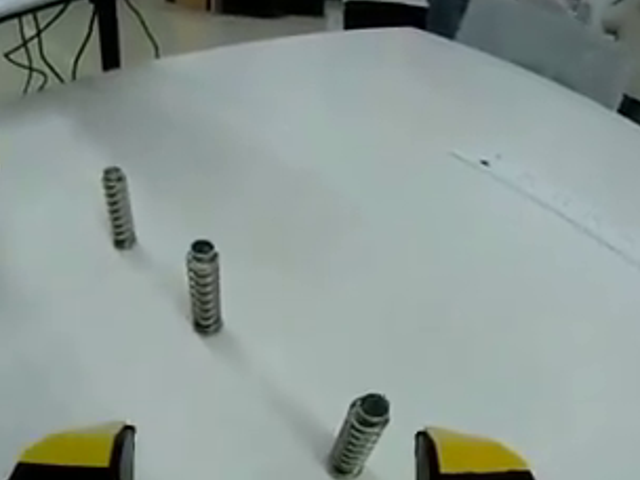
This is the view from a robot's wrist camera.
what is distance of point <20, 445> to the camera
16.2cm

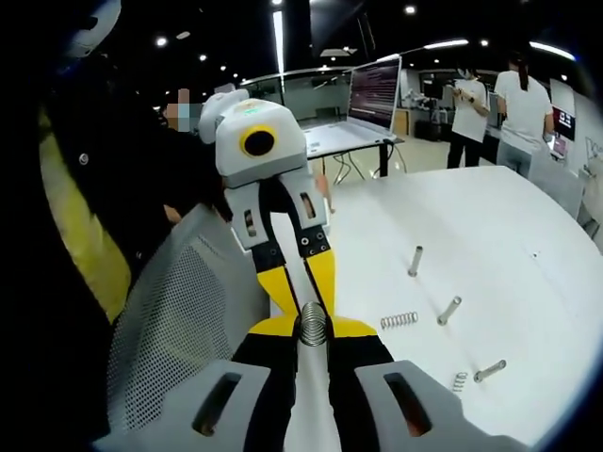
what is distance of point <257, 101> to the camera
13.3cm

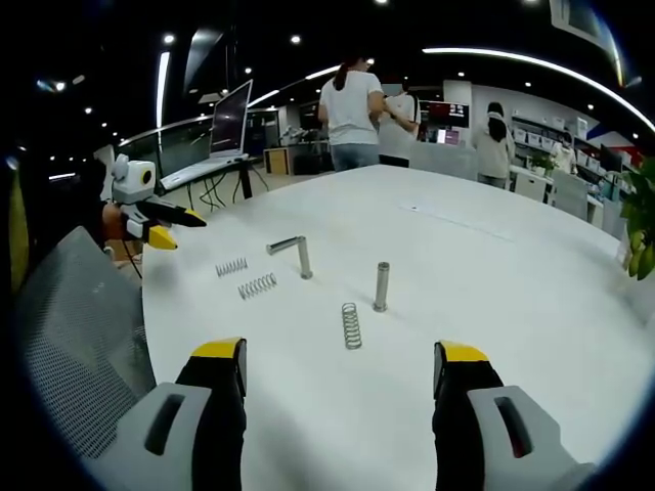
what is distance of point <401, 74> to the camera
411.6cm

